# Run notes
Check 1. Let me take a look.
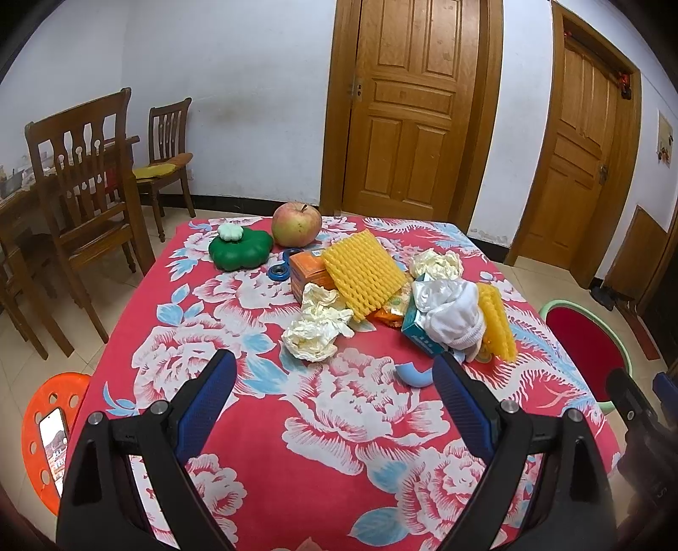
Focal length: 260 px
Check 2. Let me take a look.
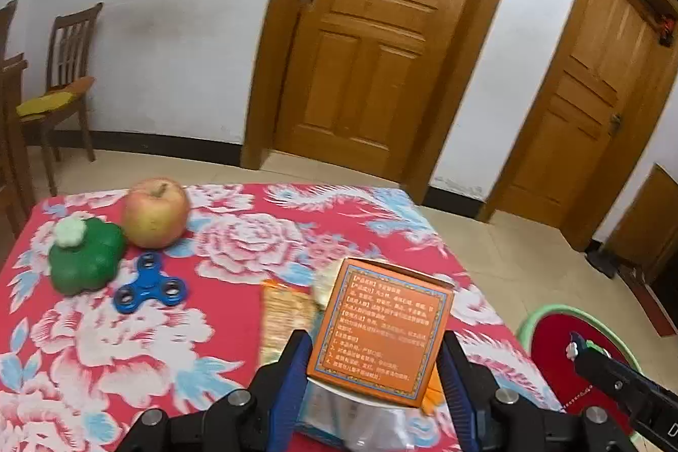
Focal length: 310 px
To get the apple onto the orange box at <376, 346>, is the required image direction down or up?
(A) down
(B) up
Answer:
A
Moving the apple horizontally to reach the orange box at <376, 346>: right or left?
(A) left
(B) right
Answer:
B
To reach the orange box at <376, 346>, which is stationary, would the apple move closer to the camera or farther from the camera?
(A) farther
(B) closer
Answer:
B
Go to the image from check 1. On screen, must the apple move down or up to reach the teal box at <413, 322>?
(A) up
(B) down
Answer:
B
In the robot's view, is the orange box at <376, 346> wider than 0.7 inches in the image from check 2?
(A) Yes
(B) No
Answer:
A
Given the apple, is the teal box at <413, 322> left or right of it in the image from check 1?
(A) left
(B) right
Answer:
B
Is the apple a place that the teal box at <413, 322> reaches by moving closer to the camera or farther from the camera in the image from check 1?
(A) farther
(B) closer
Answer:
A
